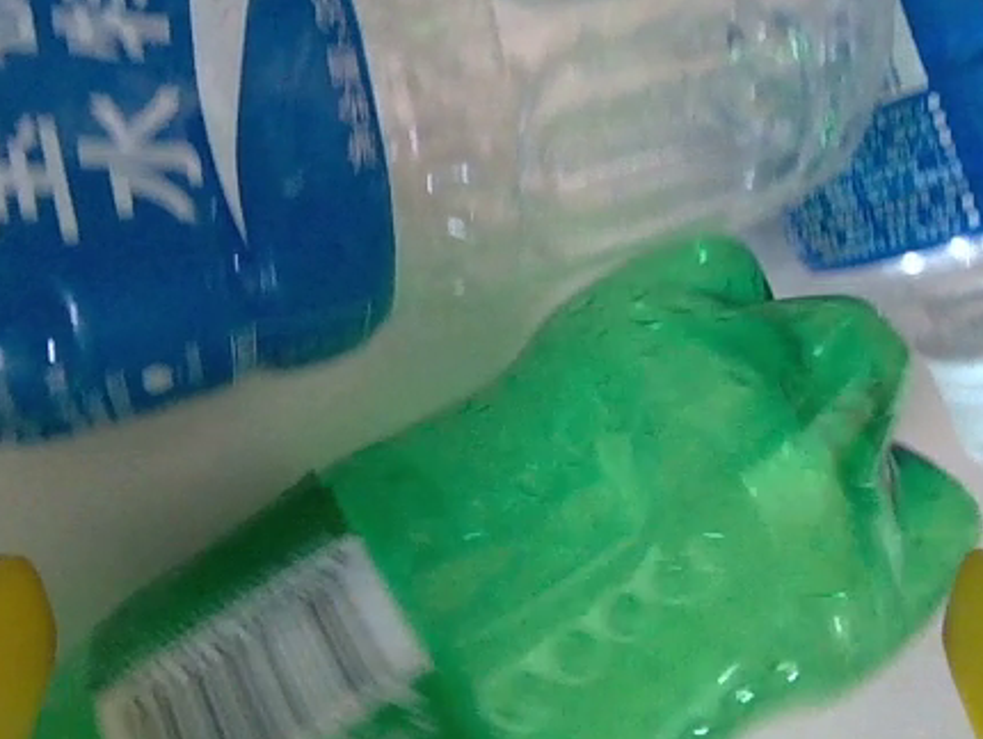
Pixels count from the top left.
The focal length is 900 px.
> After img = np.flipud(img), which side of the green bottle near (529, 609) is the blue-labelled bottle near (122, 131) on, left or right?
Left.
> If a robot misplaced the green bottle near (529, 609) onto the blue-labelled bottle near (122, 131)'s location, which direction in the image fixes it, right or left?
Right.
